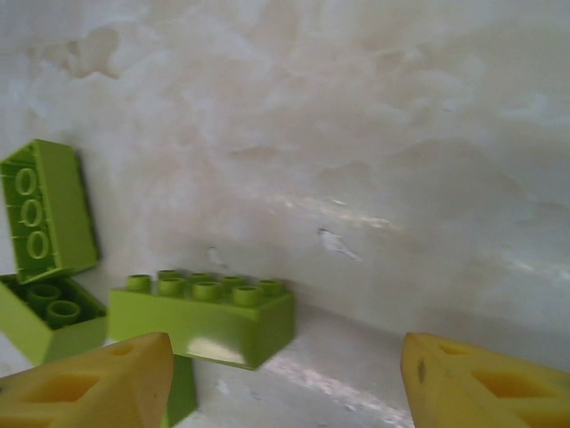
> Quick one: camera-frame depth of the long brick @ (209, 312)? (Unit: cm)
about 11 centimetres
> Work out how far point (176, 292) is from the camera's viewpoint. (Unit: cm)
about 12 centimetres
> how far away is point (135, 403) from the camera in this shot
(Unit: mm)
about 72 millimetres
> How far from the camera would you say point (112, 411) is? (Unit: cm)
about 6 centimetres
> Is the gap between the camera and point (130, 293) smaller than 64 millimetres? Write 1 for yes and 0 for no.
0
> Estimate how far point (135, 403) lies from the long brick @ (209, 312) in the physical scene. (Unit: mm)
about 42 millimetres
